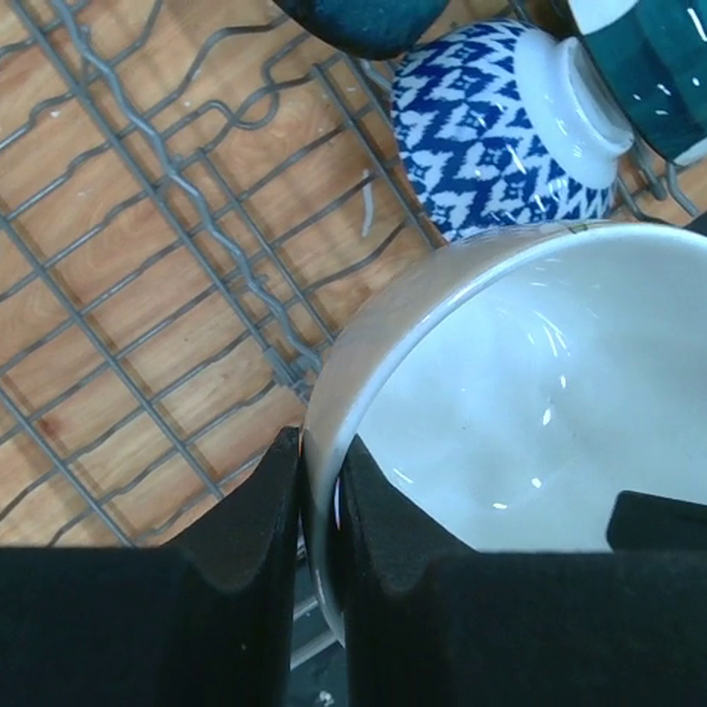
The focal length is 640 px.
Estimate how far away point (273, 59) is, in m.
0.311
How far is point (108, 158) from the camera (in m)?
0.317
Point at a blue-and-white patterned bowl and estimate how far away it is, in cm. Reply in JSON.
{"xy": [511, 128], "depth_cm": 23.1}
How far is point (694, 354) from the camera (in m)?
0.152
